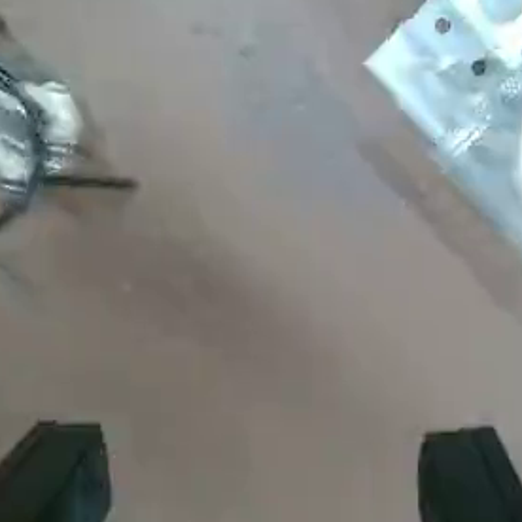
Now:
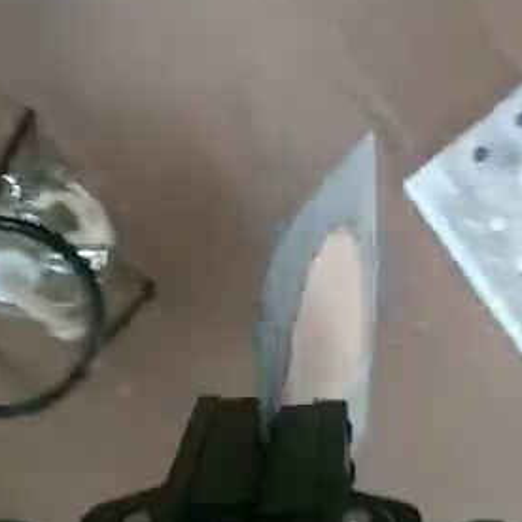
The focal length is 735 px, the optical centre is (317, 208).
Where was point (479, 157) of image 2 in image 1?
[442, 28]
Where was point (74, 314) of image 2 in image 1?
[20, 154]
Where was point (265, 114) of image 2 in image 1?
[221, 4]
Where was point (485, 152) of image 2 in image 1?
[447, 22]
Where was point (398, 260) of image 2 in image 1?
[373, 142]
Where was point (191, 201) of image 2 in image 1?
[159, 96]
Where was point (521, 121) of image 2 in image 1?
out of view
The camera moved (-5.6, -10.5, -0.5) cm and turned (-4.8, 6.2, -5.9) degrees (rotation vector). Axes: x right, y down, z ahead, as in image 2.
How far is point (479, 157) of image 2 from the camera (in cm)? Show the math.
In image 1: (442, 28)
Lens distortion: small
Without the rotation = (442, 28) rotated by (4.8, -6.2, 5.9) degrees = (385, -26)
Parallax in y = -26 − 157 = -183 px
Pixels from centre = -26 − 208 = -234 px
Depth = (focal length × move down − pixels from centre × move ahead) / parallax = (735 × (-10.5) − (-234) × (-0.5)) / (-183) = (-7717.5 − 117) / (-183) = -7834.5 / (-183) = 42.8 cm
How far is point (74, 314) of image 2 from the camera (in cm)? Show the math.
In image 1: (20, 154)
Lens distortion: small
Without the rotation = (20, 154) rotated by (4.8, -6.2, 5.9) degrees = (-70, 51)
Parallax in y = 51 − 314 = -263 px
Pixels from centre = 51 − 208 = -157 px
Depth = (focal length × move down − pixels from centre × move ahead) / parallax = (735 × (-10.5) − (-157) × (-0.5)) / (-263) = (-7717.5 − 78.5) / (-263) = -7796 / (-263) = 29.6 cm
